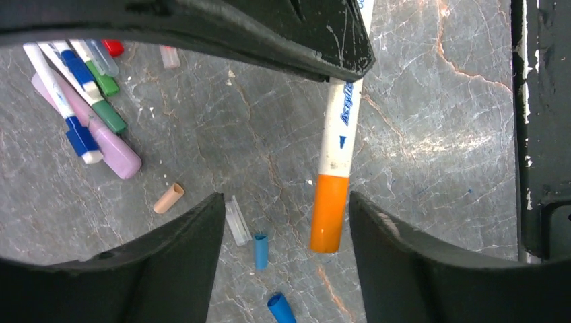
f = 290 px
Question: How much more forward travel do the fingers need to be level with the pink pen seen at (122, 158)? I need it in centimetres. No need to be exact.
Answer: 8 cm.

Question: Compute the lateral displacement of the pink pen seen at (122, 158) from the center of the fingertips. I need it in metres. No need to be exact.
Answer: 0.14 m to the left.

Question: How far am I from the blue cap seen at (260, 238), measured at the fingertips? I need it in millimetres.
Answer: 121 mm.

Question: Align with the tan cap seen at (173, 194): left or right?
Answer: Left.

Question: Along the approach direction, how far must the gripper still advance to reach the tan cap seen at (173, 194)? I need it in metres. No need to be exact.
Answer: 0.06 m.

